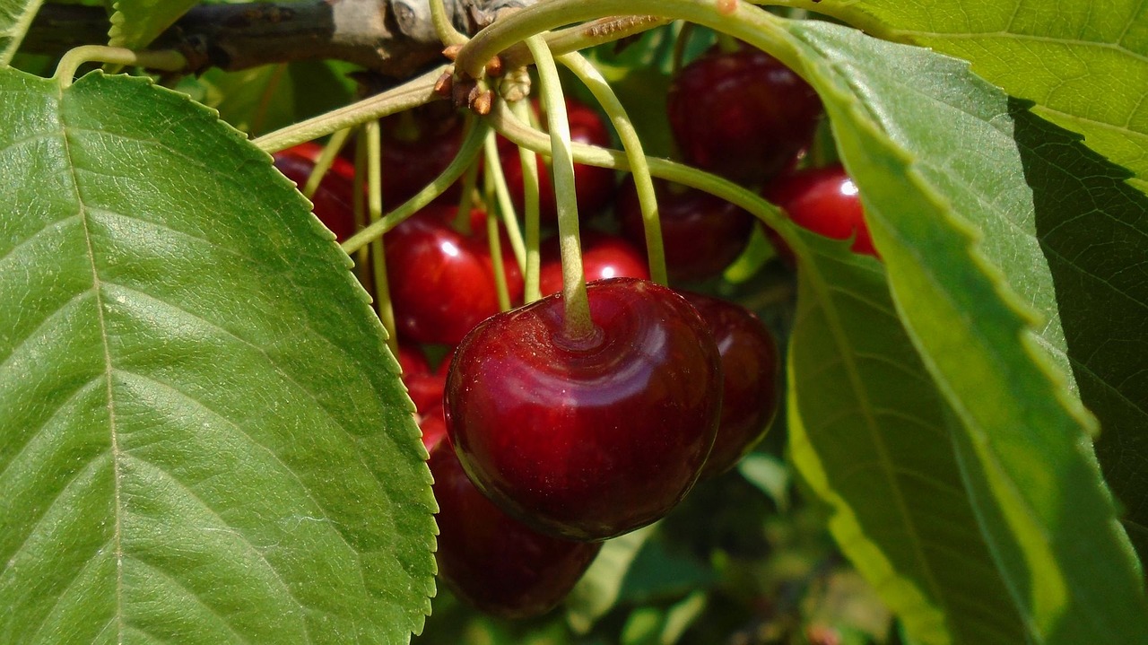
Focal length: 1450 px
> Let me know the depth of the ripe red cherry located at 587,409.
12.1 cm
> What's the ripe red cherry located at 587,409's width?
2.3 cm
